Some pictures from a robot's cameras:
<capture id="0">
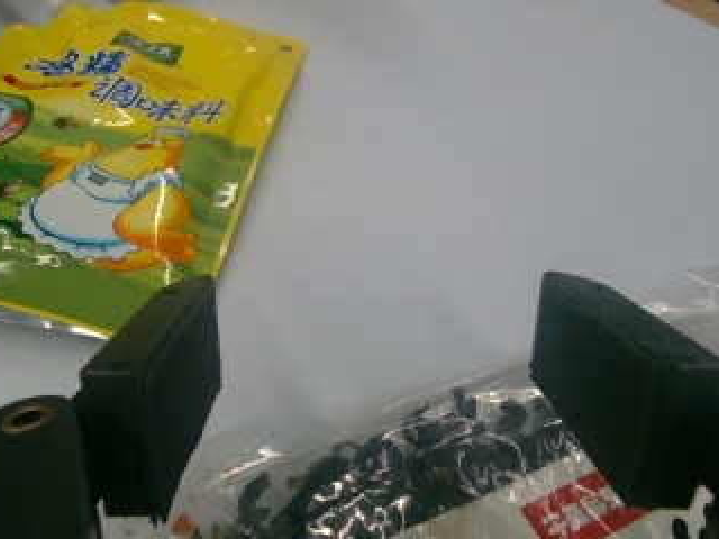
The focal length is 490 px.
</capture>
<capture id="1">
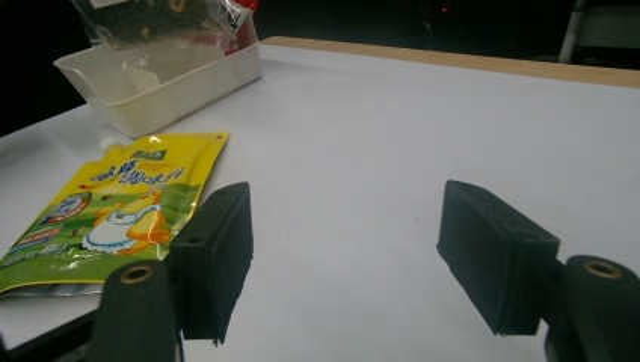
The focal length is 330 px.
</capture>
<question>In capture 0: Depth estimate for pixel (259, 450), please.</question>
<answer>roughly 14.6 cm</answer>
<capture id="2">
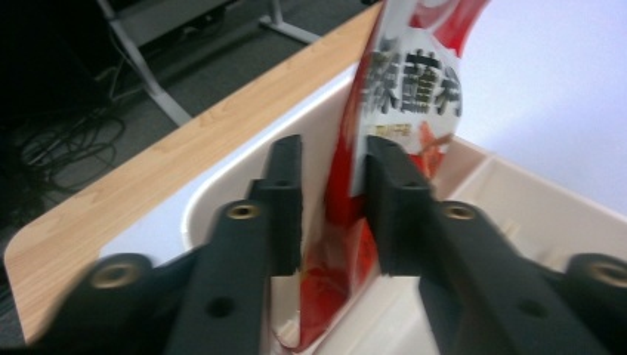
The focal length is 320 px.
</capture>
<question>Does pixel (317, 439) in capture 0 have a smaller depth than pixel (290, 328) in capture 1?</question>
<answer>yes</answer>
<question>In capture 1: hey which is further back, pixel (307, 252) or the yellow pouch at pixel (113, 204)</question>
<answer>the yellow pouch at pixel (113, 204)</answer>
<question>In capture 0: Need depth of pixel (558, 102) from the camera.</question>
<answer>roughly 26.9 cm</answer>
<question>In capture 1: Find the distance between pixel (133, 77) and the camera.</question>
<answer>roughly 46.7 cm</answer>
